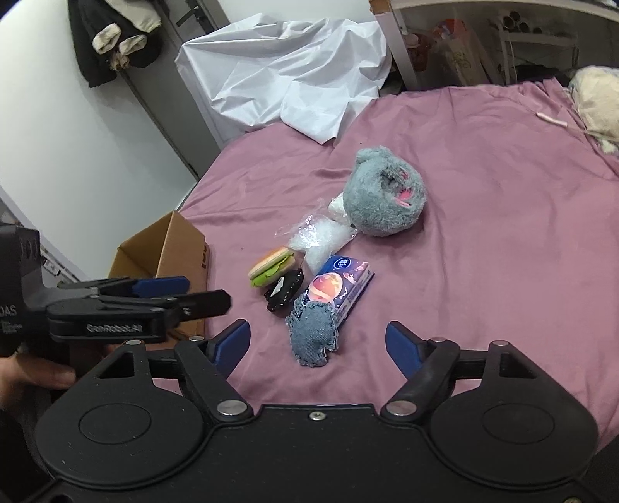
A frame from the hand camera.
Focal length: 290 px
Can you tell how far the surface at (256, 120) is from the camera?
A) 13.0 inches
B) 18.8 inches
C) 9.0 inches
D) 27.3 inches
D
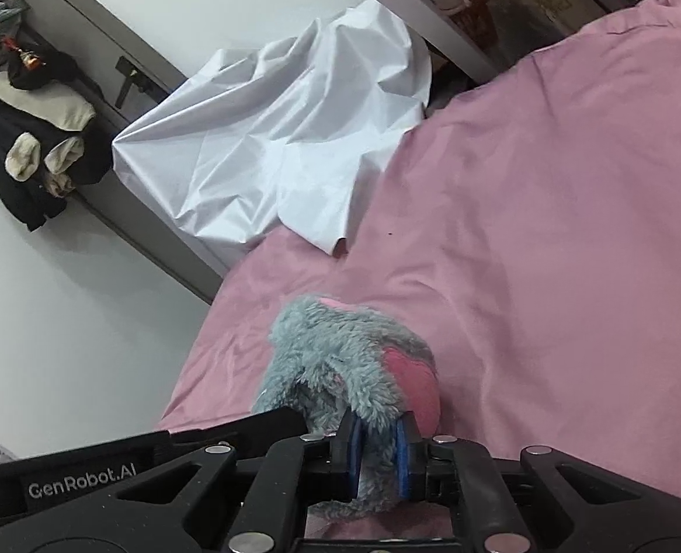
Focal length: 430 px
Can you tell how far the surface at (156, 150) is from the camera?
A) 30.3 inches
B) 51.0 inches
A
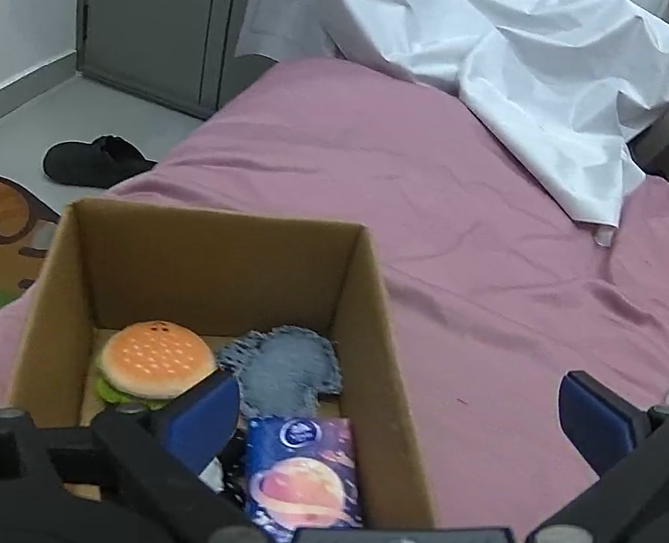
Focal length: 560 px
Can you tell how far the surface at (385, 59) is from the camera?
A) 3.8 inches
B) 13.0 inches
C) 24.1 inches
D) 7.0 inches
C
